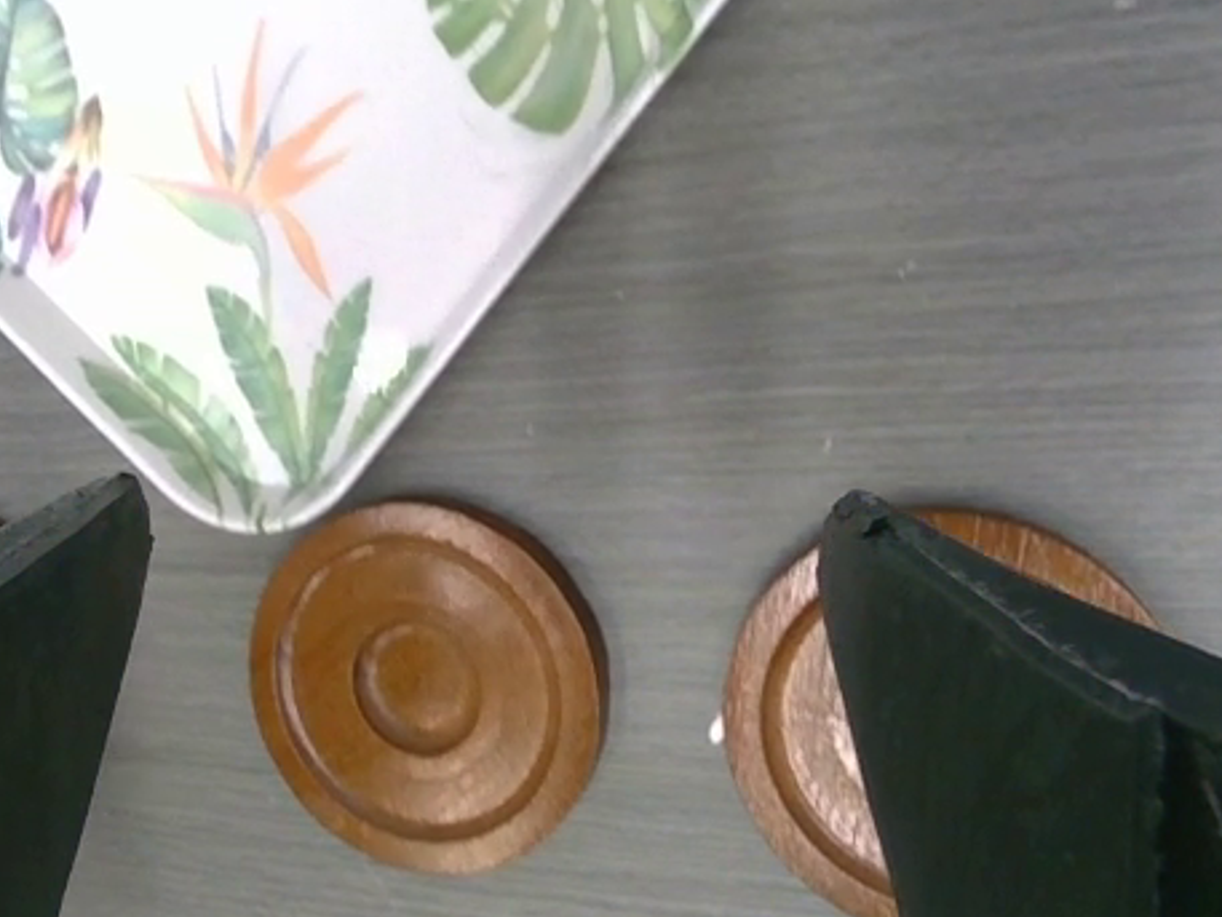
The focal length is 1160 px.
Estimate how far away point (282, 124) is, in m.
0.335
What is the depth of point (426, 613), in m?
0.330
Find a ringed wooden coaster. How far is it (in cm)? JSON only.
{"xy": [431, 659], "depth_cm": 33.1}
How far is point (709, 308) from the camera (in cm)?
30.2
